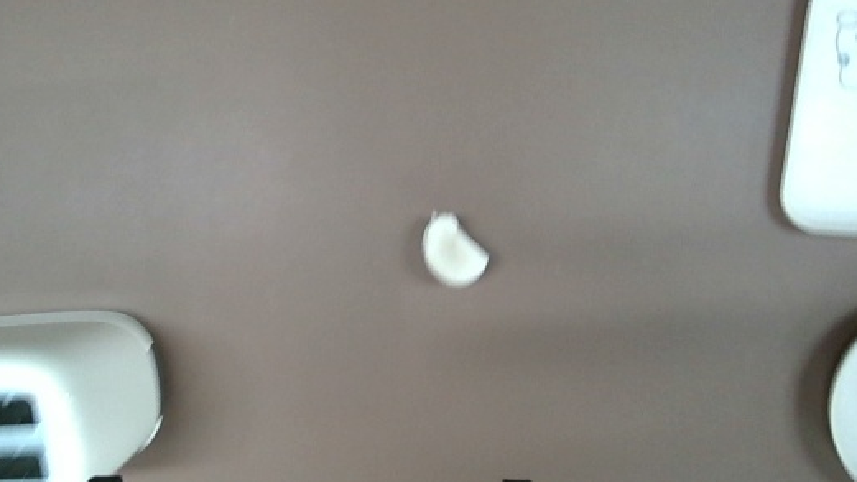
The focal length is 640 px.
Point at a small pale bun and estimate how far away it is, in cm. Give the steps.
Location: (454, 250)
Opposite edges: (426, 225), (475, 282)
Size in pixels = sqrt((475 - 426)^2 + (282 - 225)^2) = 75 px
Physical size: about 6.8 cm
Distance from the camera = focal length * physical size / size in pixels = 640 * 6.8 / 75 = 58.0 cm
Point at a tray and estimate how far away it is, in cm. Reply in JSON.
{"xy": [833, 106], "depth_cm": 54.1}
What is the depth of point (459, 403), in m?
0.595
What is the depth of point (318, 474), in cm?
61.1
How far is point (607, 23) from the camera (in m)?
0.549
